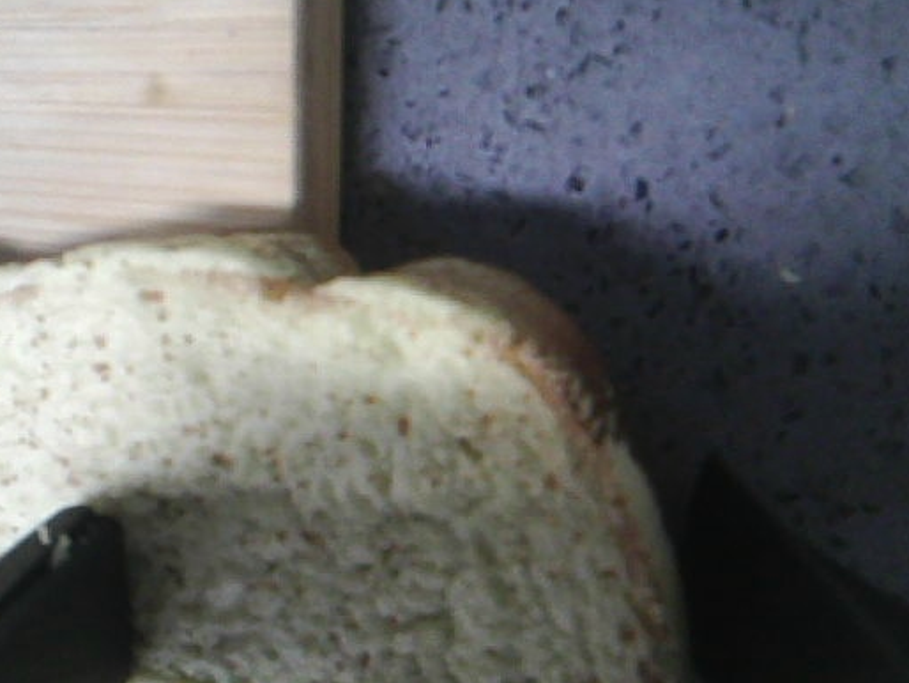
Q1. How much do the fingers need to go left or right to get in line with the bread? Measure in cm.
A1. 0.3 cm left

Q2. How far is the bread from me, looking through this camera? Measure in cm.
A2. 11.3 cm

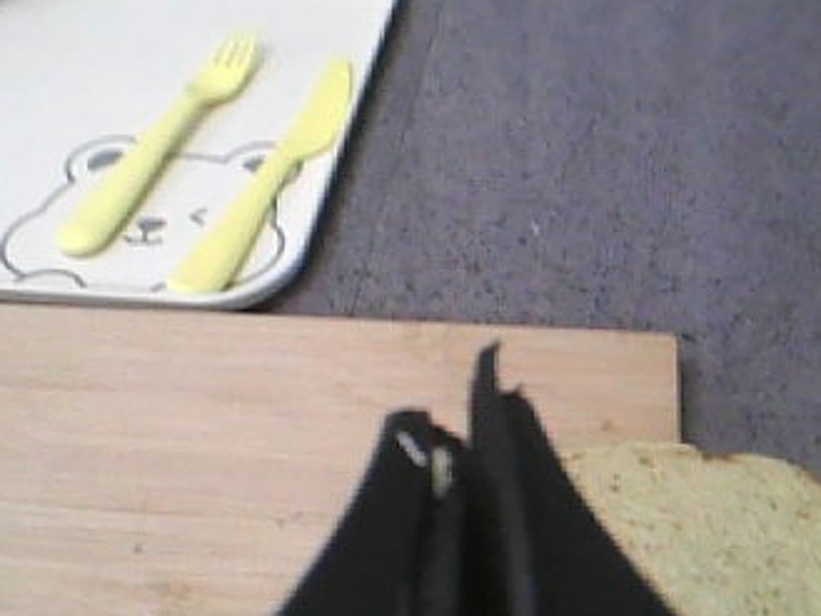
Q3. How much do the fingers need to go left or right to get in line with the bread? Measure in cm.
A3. 8.3 cm right

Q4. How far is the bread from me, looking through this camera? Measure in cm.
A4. 33.1 cm

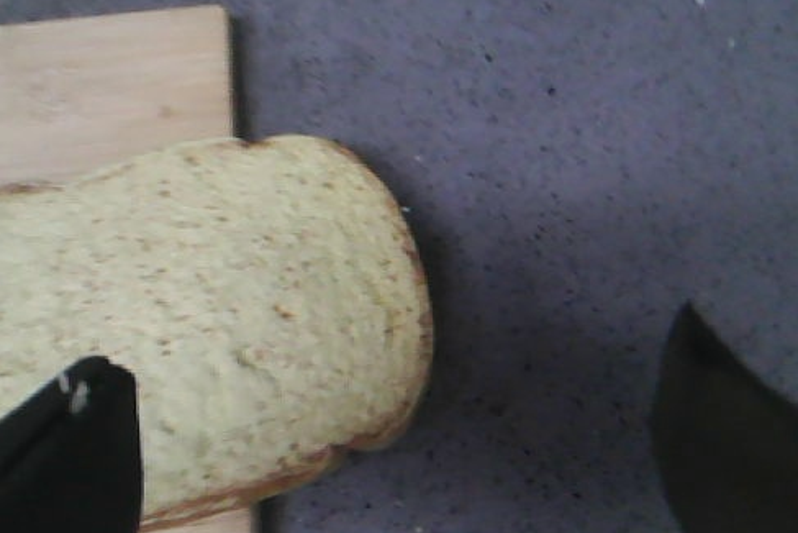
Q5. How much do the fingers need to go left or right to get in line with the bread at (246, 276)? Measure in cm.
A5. 4.4 cm left

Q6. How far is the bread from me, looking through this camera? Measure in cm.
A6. 25.1 cm

